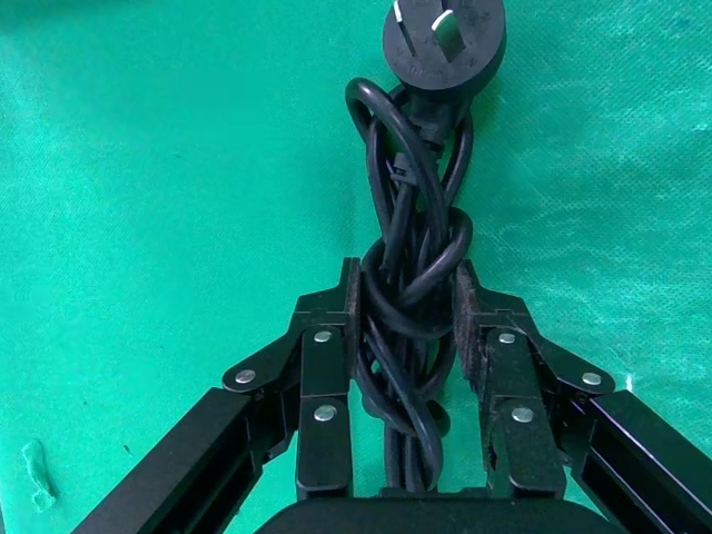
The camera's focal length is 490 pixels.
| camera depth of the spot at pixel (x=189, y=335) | 0.233 m |
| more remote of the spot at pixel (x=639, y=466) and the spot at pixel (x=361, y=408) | The spot at pixel (x=361, y=408) |
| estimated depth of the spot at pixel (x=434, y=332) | 0.156 m |
